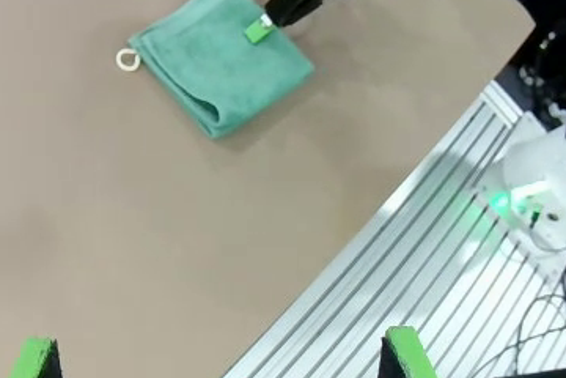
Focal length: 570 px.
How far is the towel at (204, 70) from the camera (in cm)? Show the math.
Actual size ≈ 15.1 cm
Opposite edges: (174, 99), (260, 19)
Size in pixels = sqrt((260 - 174)^2 + (99 - 19)^2) = 117 px
Distance from the camera = focal length * actual size / size in pixels = 570 * 15.1 / 117 = 73.6 cm
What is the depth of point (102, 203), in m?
0.637
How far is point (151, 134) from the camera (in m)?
0.677
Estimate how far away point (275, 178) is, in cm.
69.5
